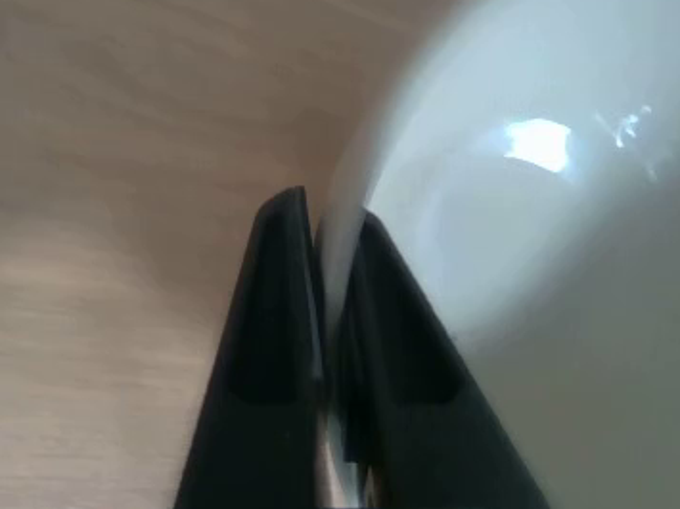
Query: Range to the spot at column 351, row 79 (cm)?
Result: It's 16.5cm away.
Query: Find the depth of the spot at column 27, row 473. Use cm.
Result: It's roughly 11.7cm from the lens.
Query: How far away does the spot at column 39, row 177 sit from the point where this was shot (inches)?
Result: Maybe 4.8in.
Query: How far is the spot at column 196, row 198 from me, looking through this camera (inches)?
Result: 5.5in or so.
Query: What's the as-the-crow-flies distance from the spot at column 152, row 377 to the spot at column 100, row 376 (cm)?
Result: Roughly 1.1cm.
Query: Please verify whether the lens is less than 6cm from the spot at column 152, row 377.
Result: no
